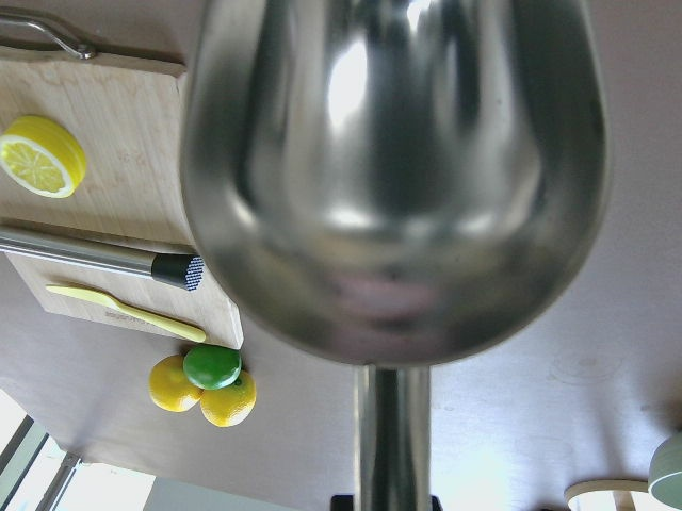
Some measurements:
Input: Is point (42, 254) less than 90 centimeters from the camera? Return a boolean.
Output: true
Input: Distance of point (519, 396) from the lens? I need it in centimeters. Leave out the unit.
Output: 53.6
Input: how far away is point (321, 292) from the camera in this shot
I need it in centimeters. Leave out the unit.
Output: 13.4
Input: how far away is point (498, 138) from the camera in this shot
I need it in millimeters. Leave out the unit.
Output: 120
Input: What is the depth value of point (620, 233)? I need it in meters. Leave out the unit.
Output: 0.347
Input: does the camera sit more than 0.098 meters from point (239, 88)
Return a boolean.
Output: true
